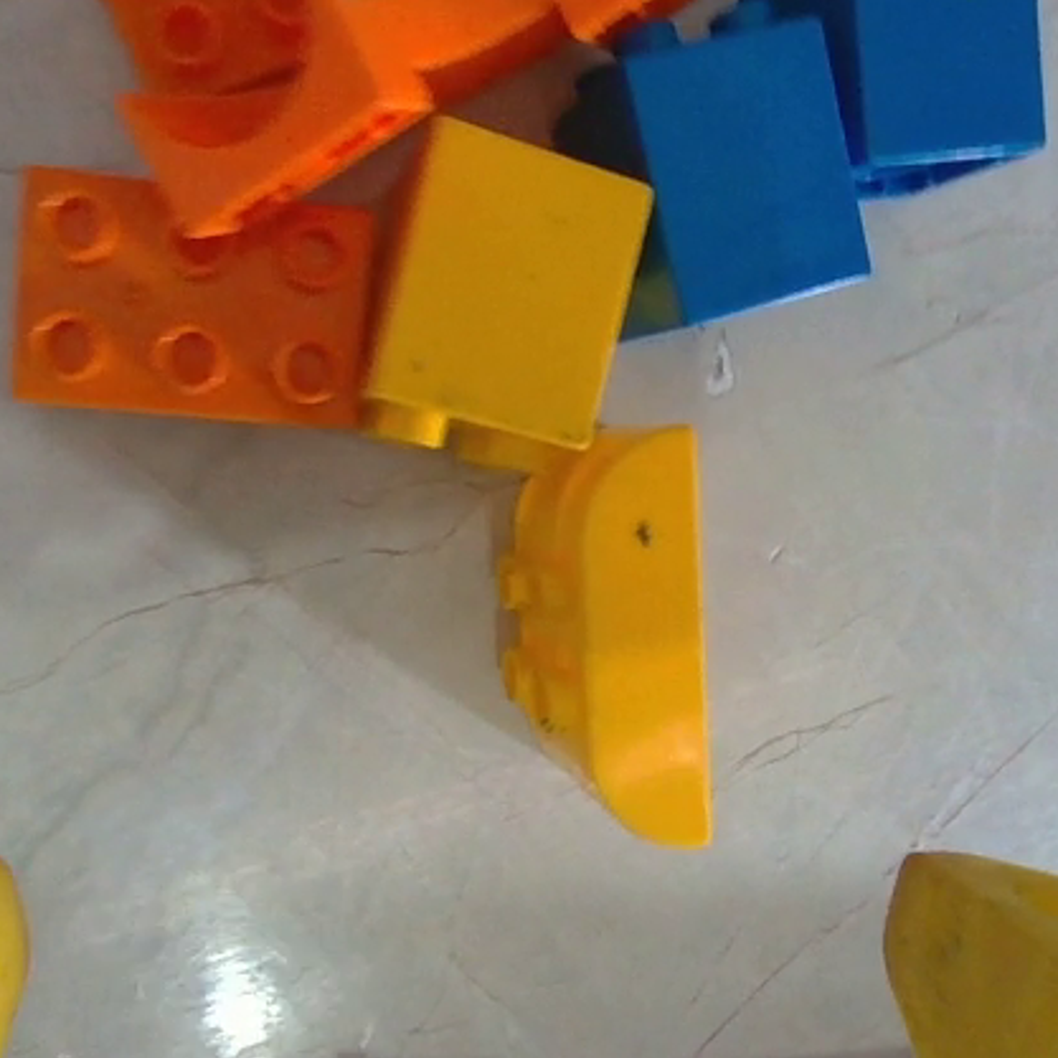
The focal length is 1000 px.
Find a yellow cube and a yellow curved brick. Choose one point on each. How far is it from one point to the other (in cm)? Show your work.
Yellow cube: pixel (508, 285), depth ≈ 13.6 cm
Yellow curved brick: pixel (612, 635), depth ≈ 14.4 cm
Offset in the image plane ≈ 5.1 cm
Depth offset = 14.4 - 13.6 = 0.8 cm
Straight-line distance = sqrt(offset in the image plane^2 + depth offset^2) = sqrt(5.1^2 + 0.8^2) = 5.2 cm
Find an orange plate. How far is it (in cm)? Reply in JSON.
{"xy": [186, 331], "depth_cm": 13.4}
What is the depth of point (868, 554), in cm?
18.8
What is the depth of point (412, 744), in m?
0.17
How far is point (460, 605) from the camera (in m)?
0.17
